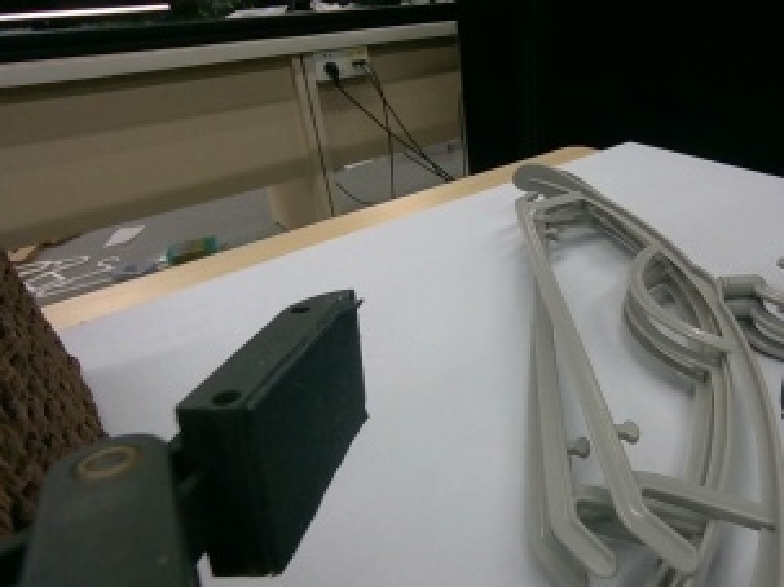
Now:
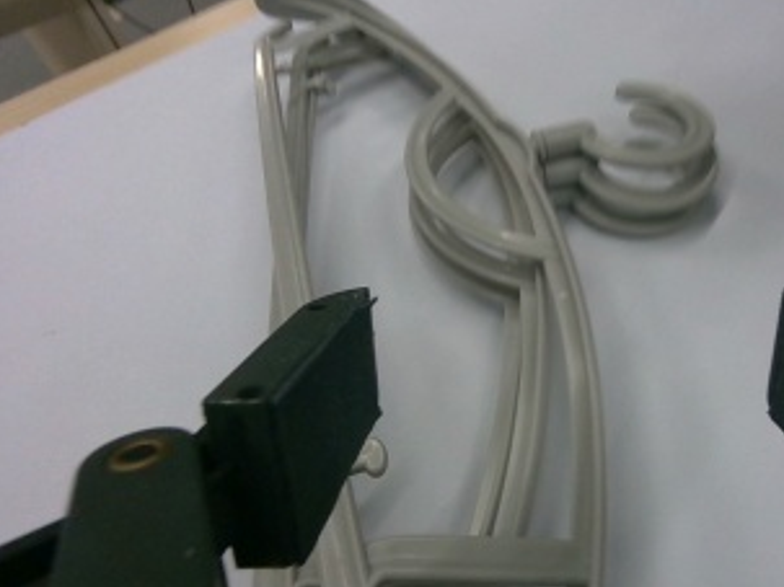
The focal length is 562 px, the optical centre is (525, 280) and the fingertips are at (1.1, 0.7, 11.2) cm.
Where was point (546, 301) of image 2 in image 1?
[731, 379]
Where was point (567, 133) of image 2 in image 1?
[744, 280]
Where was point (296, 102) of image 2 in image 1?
[541, 240]
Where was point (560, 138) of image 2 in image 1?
[739, 283]
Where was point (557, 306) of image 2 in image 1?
[740, 386]
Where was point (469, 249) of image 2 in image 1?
[671, 343]
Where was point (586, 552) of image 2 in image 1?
[772, 508]
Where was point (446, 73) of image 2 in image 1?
[653, 235]
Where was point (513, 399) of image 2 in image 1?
[707, 441]
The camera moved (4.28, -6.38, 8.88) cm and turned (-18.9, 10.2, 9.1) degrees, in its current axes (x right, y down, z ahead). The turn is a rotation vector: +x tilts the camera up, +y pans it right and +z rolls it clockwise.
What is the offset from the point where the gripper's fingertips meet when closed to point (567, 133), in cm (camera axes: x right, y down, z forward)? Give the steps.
Match in image 1: (744, 280)
Lens distortion: small
With the camera's turn undone = (744, 280) rotated by (18.9, -10.2, -9.1) degrees = (627, 65)
Parallax in y = 65 - 133 = -68 px
Pixels from centre = 65 - 280 = -215 px
Depth = (focal length * move down - pixels from centre * move ahead) / parallax = (562 * (-6.38) - (-215) * 8.88) / (-68) = (-3585.56 - (-1909.2)) / (-68) = -1676.36 / (-68) = 24.7 cm
Right of the camera = (x - centre x) * depth / focal length = (567 - 525) * 24.7 / 562 = 1.8 cm
Down from the camera = (y - centre y) * depth / focal length = (133 - 280) * 24.7 / 562 = -6.5 cm
Offset = (right, down, depth) - fingertips = (1.8, -6.5, 24.7) - (1.1, 0.7, 11.2) = (0.7, -7.2, 13.5) cm
Would the fingertips close on that exact spot? no
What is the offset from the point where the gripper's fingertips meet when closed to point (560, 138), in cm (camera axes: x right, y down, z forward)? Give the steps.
Match in image 1: (739, 283)
Lens distortion: small
With the camera's turn undone = (739, 283) rotated by (18.9, -10.2, -9.1) degrees = (623, 69)
Parallax in y = 69 - 138 = -69 px
Pixels from centre = 69 - 280 = -211 px
Depth = (focal length * move down - pixels from centre * move ahead) / parallax = (562 * (-6.38) - (-211) * 8.88) / (-69) = (-3585.56 - (-1873.68)) / (-69) = -1711.88 / (-69) = 24.8 cm
Right of the camera = (x - centre x) * depth / focal length = (560 - 525) * 24.8 / 562 = 1.5 cm
Down from the camera = (y - centre y) * depth / focal length = (138 - 280) * 24.8 / 562 = -6.3 cm
Offset = (right, down, depth) - fingertips = (1.5, -6.3, 24.8) - (1.1, 0.7, 11.2) = (0.4, -7.0, 13.6) cm
Would the fingertips close on that exact spot? no
